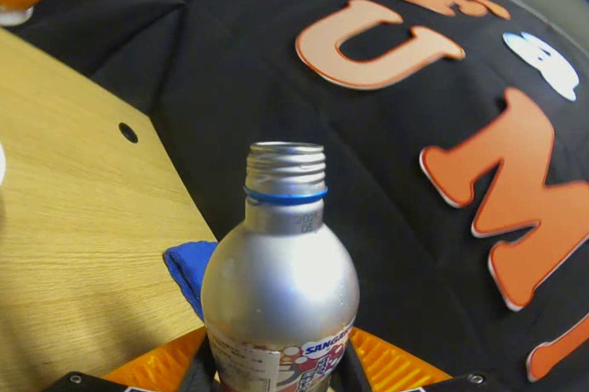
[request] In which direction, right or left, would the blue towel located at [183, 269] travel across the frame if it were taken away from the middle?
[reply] Left
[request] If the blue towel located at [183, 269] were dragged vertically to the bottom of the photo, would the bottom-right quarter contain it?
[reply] No
